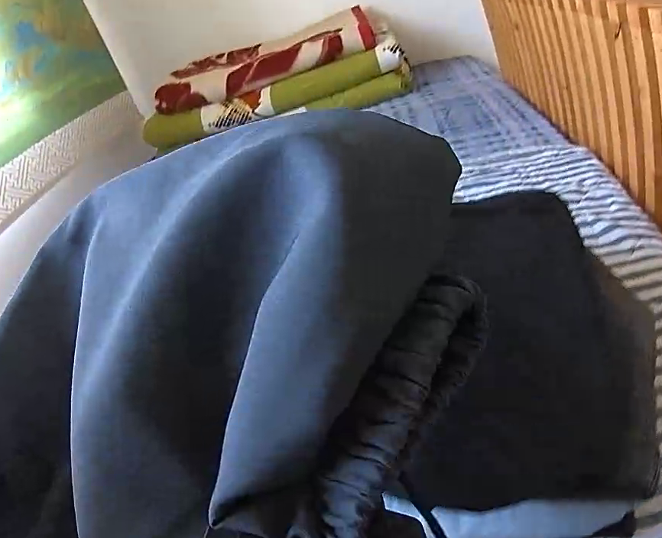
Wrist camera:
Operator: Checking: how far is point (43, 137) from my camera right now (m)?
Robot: 1.26m.
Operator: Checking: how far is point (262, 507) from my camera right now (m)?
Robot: 0.09m.
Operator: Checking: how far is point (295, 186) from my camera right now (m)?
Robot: 0.11m.
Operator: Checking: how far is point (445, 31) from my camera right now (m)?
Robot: 1.56m.
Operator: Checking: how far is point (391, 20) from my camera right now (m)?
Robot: 1.56m.
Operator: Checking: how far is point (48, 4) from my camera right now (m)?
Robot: 1.31m.
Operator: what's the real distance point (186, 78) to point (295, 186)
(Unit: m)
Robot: 1.54m.
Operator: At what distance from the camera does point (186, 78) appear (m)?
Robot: 1.44m.
